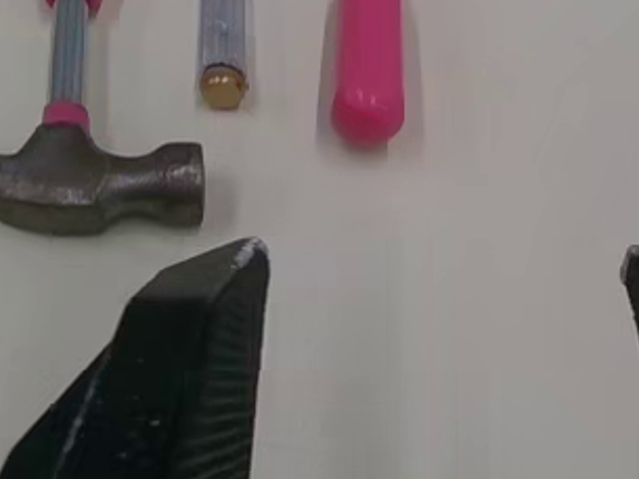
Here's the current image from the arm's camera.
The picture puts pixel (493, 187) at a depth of 8.7 inches.
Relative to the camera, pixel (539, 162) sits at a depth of 8.9 inches.
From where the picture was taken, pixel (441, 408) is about 7.4 inches away.
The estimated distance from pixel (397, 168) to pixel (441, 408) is 2.6 inches.
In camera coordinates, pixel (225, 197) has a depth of 8.4 inches.
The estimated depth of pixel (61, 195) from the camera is 7.8 inches.
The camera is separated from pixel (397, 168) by 8.7 inches.
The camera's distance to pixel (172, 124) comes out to 8.7 inches.
